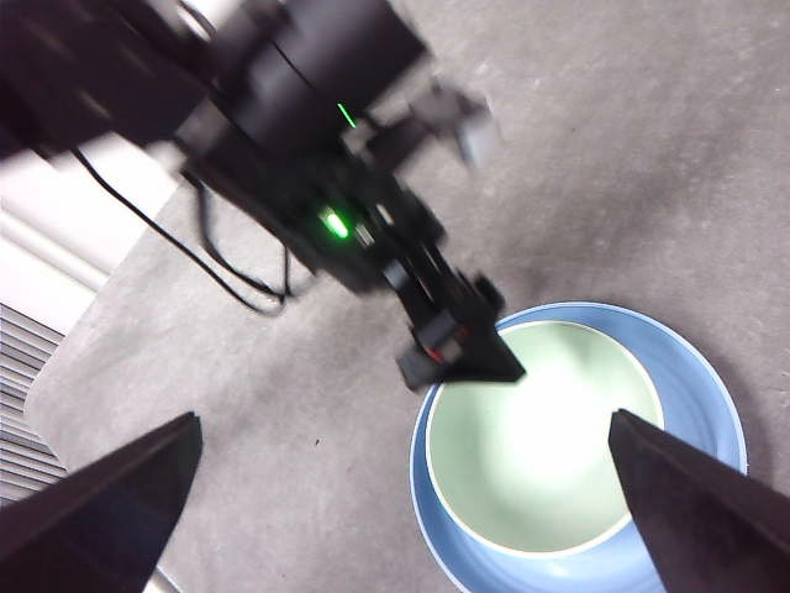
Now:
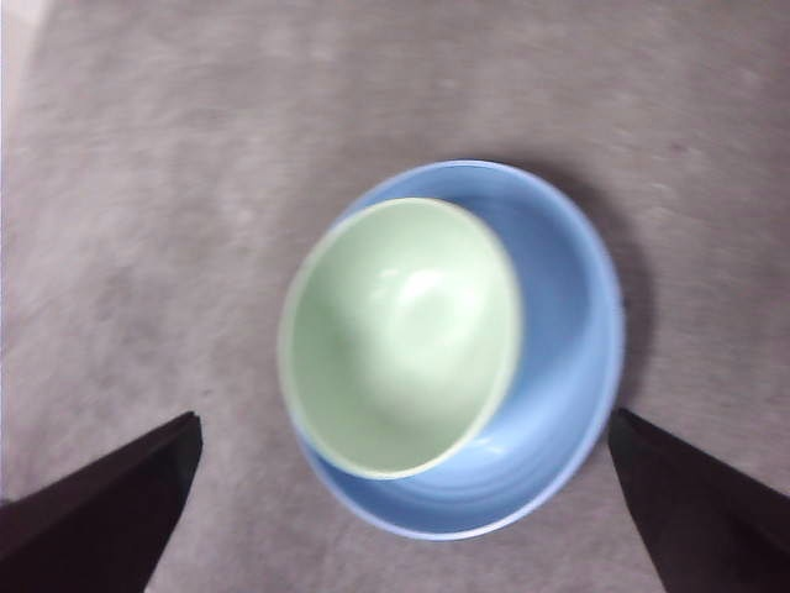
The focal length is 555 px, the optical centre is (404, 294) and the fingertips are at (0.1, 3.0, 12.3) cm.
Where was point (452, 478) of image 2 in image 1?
[525, 575]
